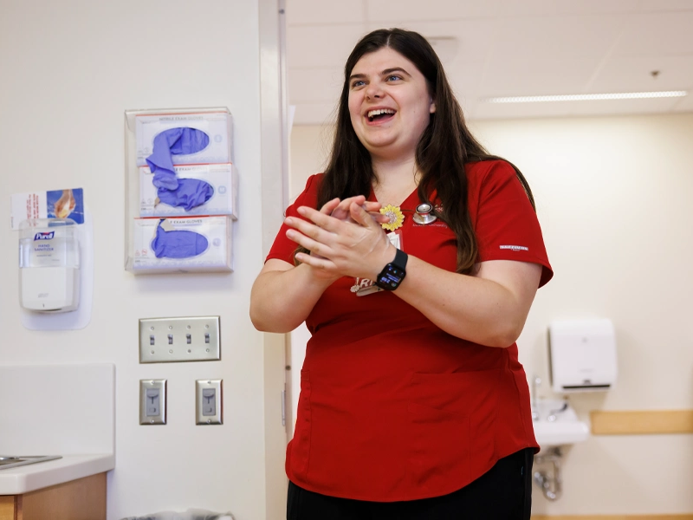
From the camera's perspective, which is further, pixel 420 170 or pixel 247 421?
pixel 247 421

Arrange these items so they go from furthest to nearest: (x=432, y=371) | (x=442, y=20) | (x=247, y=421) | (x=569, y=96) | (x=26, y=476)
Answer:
(x=569, y=96) > (x=442, y=20) > (x=247, y=421) > (x=26, y=476) > (x=432, y=371)

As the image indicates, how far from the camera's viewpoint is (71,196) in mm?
2043

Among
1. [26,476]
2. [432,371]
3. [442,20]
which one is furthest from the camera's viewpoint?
[442,20]

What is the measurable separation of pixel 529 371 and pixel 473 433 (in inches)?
144

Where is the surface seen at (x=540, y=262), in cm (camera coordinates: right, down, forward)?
(33, 0, 123)

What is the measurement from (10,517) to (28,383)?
22.4 inches

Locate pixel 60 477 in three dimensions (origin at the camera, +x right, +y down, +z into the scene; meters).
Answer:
(-0.64, 0.48, 1.63)

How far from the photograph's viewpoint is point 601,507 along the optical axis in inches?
180

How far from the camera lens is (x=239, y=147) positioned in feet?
6.68

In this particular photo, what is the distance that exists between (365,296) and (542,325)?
3.64 m

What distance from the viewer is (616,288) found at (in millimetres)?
4730

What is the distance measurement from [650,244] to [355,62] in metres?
3.78

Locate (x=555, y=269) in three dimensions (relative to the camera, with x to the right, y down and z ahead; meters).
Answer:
(1.37, 0.06, 4.76)

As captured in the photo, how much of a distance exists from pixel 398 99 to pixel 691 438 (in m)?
4.06

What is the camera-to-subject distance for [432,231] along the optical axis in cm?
131

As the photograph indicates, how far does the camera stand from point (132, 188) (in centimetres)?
201

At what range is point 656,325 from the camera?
4686 millimetres

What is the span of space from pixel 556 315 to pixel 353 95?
11.7 ft

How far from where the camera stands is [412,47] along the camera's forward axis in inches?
57.8

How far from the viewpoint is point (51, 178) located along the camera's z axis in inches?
81.2

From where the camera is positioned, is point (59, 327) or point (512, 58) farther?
point (512, 58)
